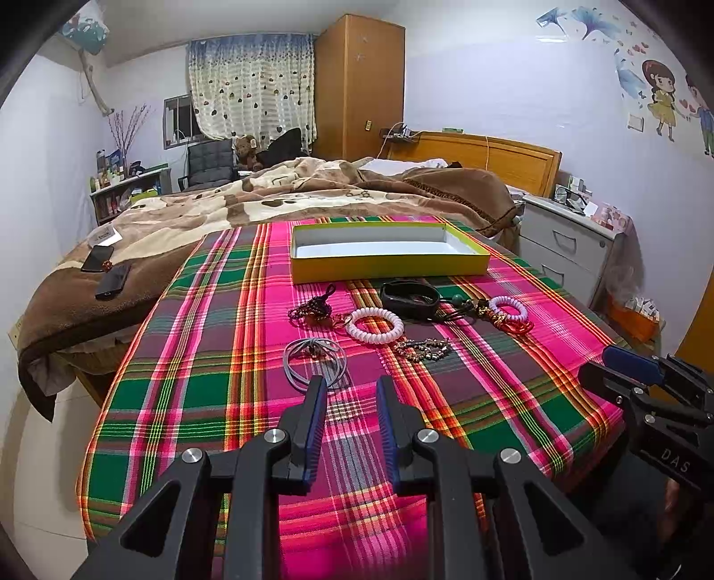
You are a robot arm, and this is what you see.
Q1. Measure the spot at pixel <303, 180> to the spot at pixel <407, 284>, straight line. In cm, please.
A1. 113.8 cm

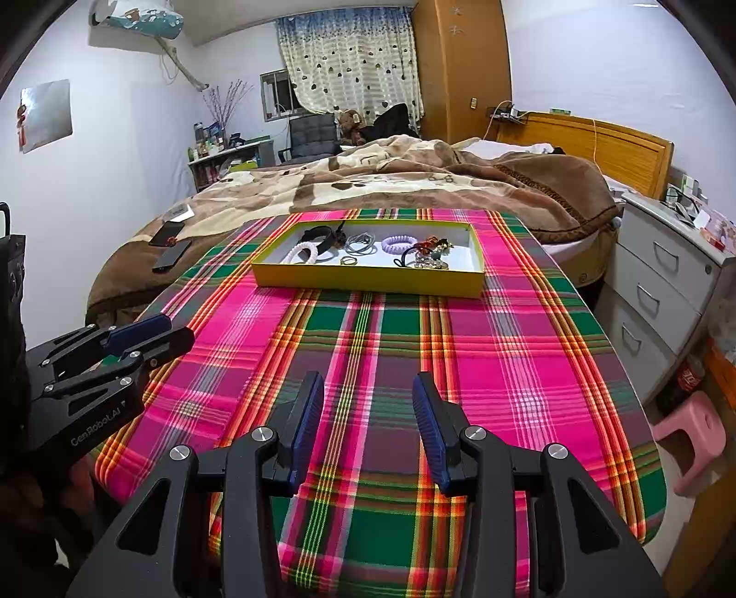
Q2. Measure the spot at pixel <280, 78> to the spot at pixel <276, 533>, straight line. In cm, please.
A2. 316.6 cm

